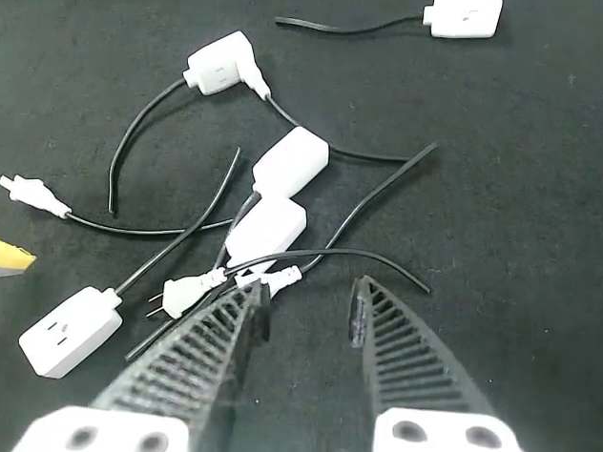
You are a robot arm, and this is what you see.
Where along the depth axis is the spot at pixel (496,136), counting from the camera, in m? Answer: 0.296
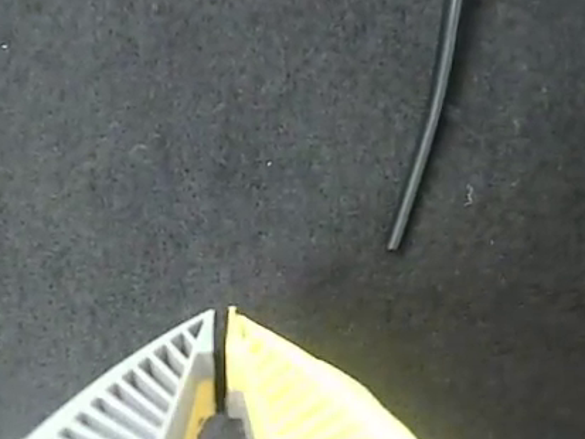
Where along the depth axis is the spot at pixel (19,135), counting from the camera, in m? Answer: 0.160
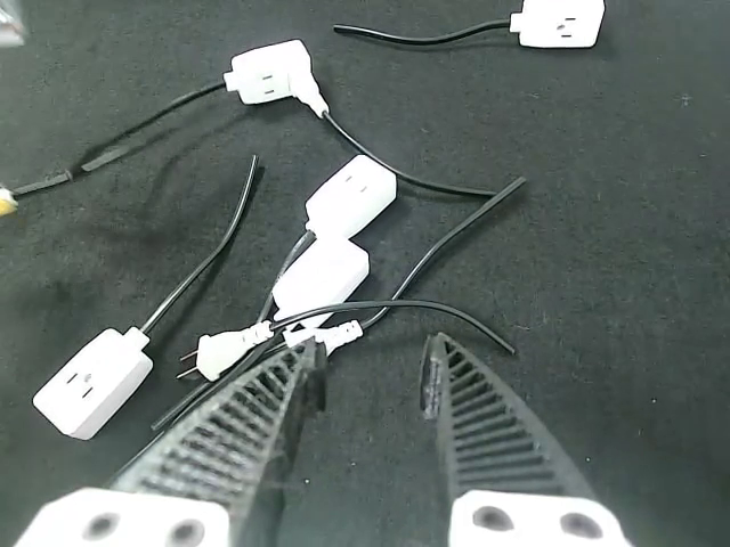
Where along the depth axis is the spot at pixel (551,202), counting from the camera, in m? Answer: 0.288
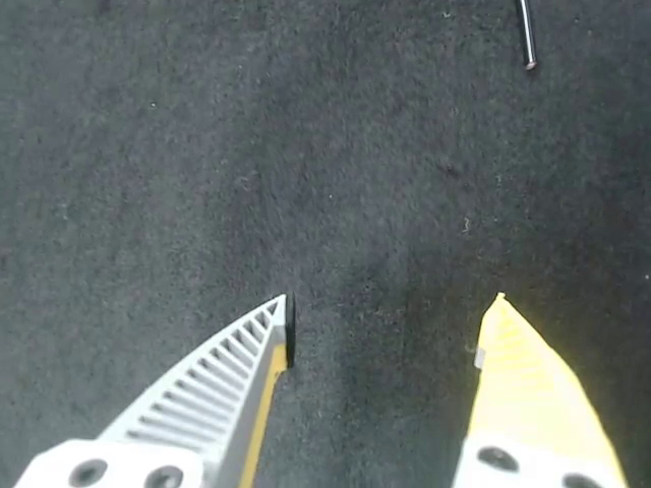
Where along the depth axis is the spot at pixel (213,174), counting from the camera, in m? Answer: 0.168
